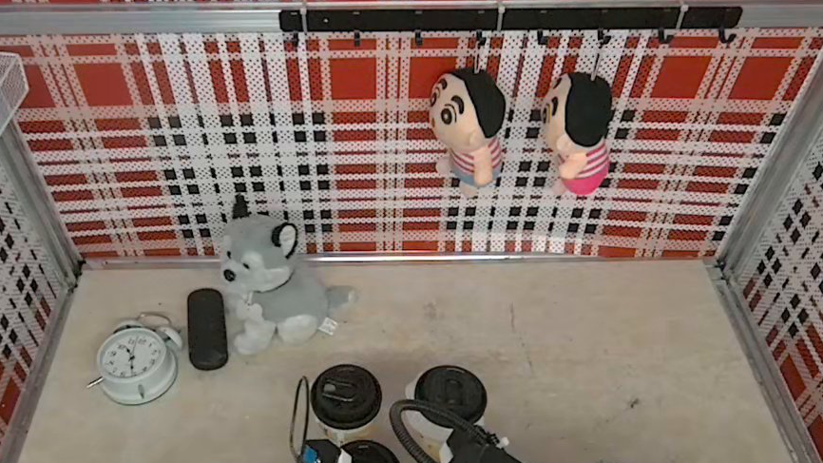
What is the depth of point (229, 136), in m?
1.092
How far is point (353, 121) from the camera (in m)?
1.077
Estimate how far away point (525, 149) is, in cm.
112.4
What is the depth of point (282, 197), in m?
1.196
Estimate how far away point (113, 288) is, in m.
1.219
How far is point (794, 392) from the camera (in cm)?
111.2
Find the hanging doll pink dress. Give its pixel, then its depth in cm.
(580, 106), 97.5 cm
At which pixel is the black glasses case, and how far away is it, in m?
(206, 309), 1.151 m
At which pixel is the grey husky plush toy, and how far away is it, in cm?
(274, 298), 104.6 cm
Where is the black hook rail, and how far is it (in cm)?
(664, 21), 90.3 cm
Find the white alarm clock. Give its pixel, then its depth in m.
(138, 364), 1.047 m
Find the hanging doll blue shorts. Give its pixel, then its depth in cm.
(466, 104), 93.0 cm
